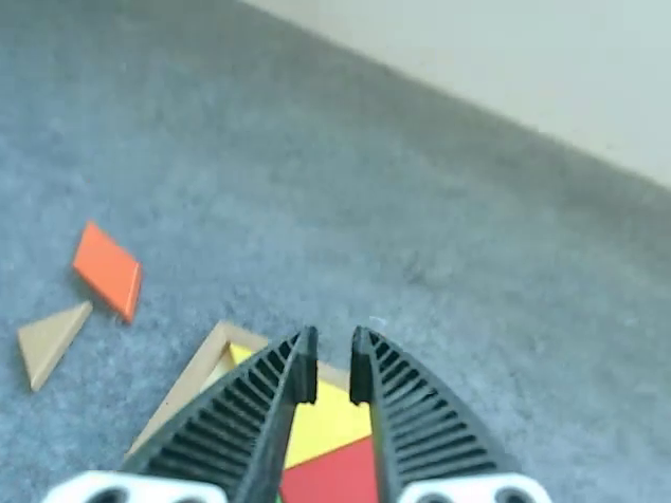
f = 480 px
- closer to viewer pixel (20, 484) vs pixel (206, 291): pixel (20, 484)
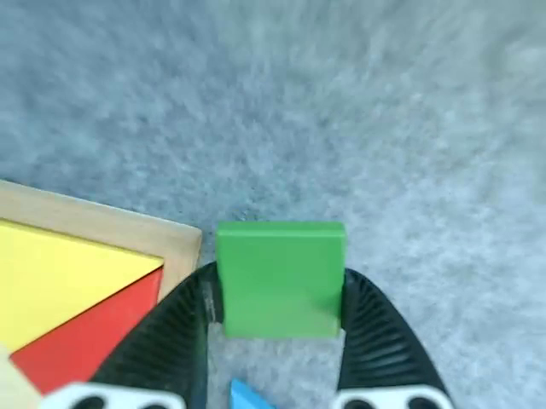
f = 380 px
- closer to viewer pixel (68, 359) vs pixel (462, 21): pixel (462, 21)
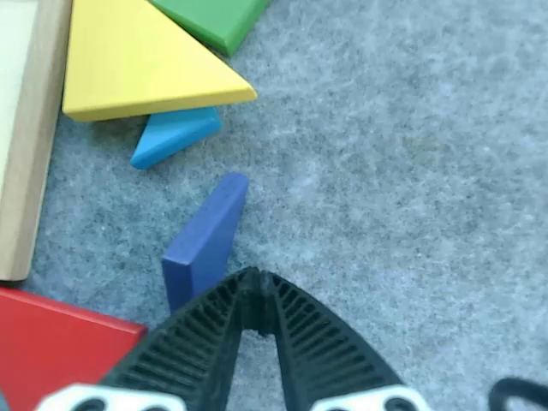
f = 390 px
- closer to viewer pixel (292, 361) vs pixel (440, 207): pixel (292, 361)
